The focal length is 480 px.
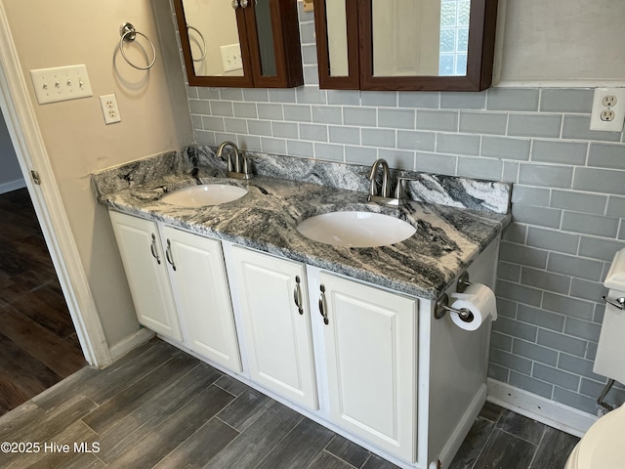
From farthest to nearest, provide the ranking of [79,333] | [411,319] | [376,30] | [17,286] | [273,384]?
[17,286] → [79,333] → [273,384] → [376,30] → [411,319]

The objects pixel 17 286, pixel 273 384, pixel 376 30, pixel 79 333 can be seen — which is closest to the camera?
pixel 376 30

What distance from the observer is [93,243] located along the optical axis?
81.4 inches

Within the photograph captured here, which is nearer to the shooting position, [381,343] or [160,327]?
[381,343]

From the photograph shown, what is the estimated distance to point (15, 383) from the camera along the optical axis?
214cm

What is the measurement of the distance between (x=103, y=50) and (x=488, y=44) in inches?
58.7

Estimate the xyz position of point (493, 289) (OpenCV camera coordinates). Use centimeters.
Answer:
(63, 19, 164)

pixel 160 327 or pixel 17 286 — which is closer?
pixel 160 327

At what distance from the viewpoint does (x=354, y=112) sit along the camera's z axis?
5.78ft

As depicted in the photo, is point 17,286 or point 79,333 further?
point 17,286

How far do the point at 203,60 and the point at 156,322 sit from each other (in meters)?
1.19

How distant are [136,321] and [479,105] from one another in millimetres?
1819

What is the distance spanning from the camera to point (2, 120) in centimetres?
477

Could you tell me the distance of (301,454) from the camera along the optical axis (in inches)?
66.0

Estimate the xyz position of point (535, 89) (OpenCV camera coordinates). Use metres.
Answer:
(0.64, -0.41, 1.36)

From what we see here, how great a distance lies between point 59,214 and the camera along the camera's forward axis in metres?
1.92

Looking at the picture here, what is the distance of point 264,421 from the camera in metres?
1.83

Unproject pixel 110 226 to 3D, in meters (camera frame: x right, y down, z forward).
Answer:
(-0.90, -0.04, 2.12)

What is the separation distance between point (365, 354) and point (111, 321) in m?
1.35

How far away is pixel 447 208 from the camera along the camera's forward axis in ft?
5.32

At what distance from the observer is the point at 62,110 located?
1.85 metres

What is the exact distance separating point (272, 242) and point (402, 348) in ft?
1.63

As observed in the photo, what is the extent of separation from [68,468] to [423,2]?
1.96 meters
